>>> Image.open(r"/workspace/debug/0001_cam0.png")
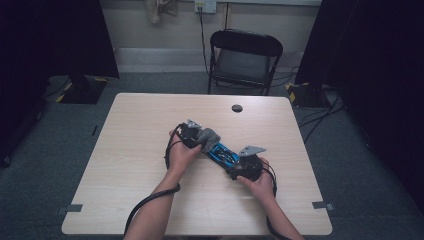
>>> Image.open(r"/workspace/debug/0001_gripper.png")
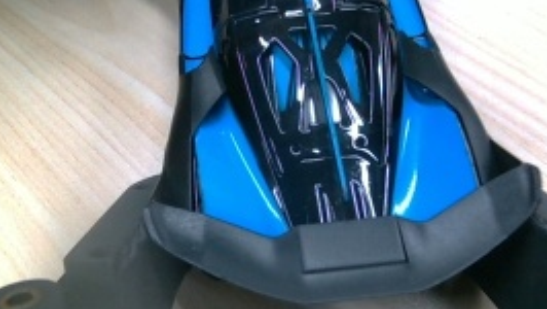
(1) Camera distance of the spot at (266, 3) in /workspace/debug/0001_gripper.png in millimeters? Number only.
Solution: 88
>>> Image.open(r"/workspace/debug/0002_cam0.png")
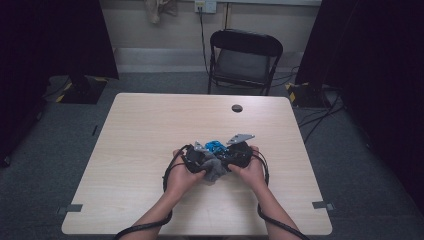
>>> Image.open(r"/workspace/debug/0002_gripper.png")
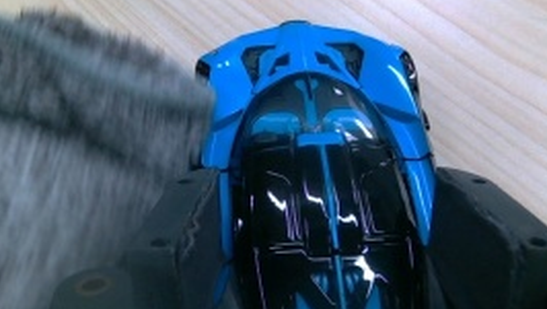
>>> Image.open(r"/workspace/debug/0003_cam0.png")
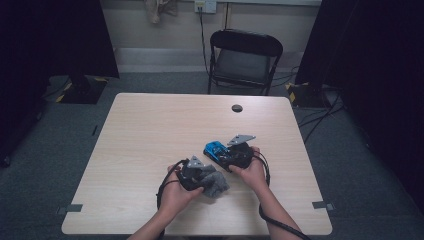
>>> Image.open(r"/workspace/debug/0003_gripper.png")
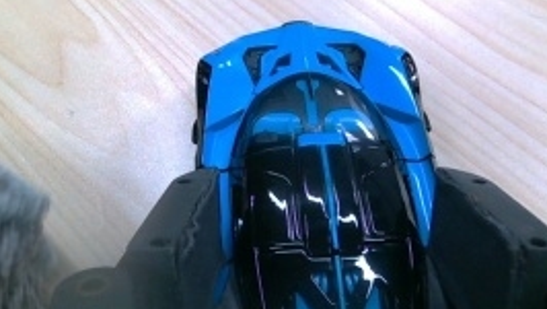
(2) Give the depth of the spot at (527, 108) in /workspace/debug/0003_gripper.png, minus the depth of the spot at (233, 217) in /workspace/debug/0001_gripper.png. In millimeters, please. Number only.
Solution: 84
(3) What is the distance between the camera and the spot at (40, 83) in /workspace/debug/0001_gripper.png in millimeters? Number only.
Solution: 138
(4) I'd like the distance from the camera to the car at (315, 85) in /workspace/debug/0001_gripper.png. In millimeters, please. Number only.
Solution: 80
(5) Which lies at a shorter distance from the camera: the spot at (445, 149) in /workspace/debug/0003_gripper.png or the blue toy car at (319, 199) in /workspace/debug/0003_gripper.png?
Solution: blue toy car at (319, 199) in /workspace/debug/0003_gripper.png
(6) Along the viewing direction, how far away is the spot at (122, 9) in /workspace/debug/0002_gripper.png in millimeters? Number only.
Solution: 185
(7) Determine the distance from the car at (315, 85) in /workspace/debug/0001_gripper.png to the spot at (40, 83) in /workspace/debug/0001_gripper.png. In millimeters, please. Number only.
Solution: 98
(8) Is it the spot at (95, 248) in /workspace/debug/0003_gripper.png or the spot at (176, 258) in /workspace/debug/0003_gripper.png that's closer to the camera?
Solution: spot at (176, 258) in /workspace/debug/0003_gripper.png
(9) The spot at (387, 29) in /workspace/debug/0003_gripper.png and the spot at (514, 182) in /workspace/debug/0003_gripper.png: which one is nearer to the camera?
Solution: spot at (514, 182) in /workspace/debug/0003_gripper.png
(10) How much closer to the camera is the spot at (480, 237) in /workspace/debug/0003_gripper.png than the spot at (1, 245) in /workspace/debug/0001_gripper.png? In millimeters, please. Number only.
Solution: 36
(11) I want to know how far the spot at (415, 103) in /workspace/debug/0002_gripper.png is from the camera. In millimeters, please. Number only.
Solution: 111
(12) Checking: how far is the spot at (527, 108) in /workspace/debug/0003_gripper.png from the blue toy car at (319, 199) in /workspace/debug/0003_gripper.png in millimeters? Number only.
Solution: 110
